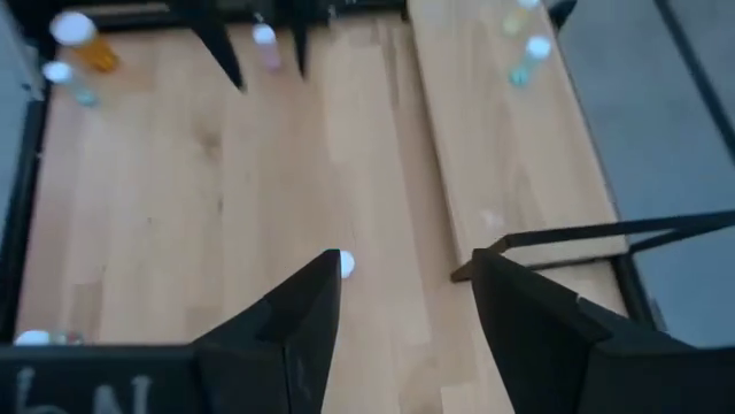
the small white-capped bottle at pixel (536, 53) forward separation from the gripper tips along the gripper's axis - 375 mm
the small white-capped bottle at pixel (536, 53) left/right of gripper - right
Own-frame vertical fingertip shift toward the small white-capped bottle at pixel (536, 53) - up
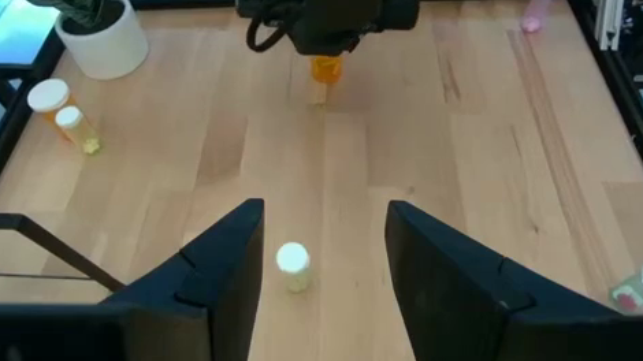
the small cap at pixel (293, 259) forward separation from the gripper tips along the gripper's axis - 215 mm
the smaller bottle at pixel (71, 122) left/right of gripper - left
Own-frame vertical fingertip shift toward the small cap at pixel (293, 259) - down
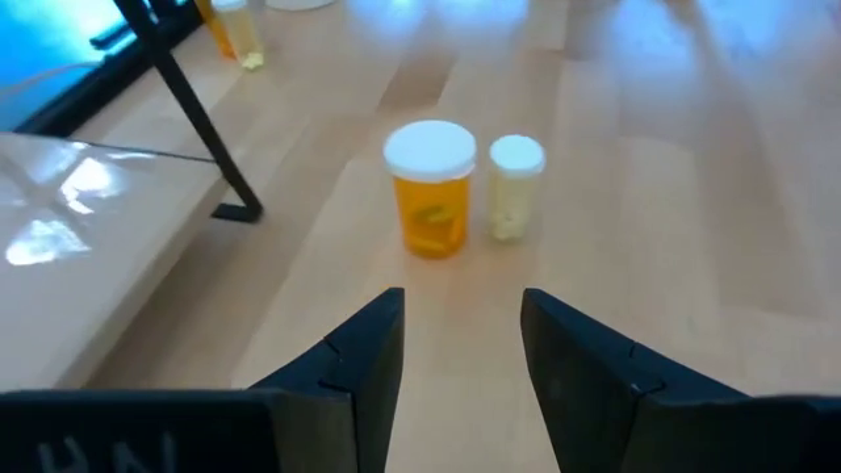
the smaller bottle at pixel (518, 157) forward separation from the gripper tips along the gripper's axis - 115 mm
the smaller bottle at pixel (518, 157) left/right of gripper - right
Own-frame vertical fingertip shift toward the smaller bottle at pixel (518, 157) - up
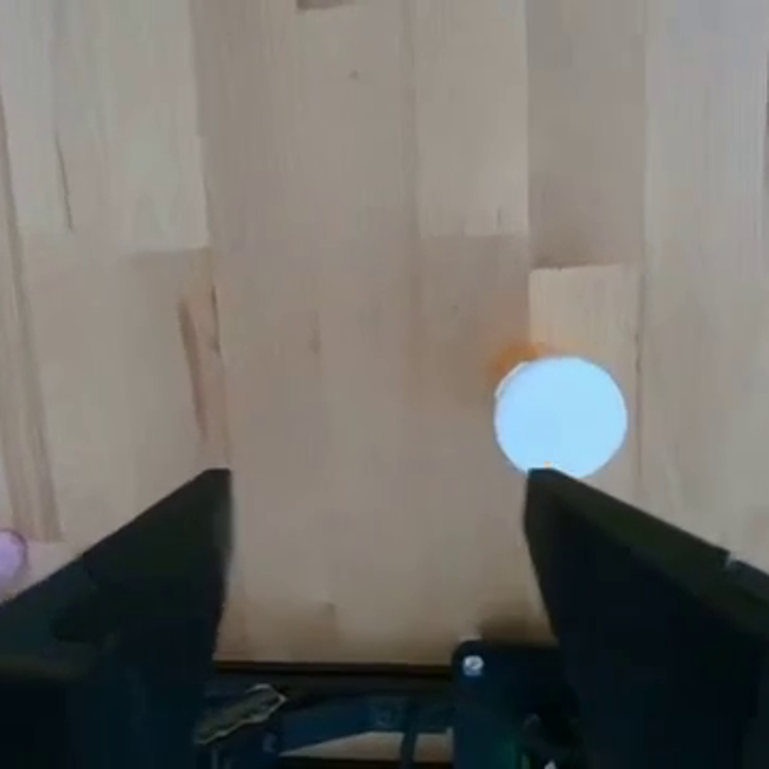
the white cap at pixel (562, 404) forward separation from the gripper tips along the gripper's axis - 125 mm
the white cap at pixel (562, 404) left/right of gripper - right
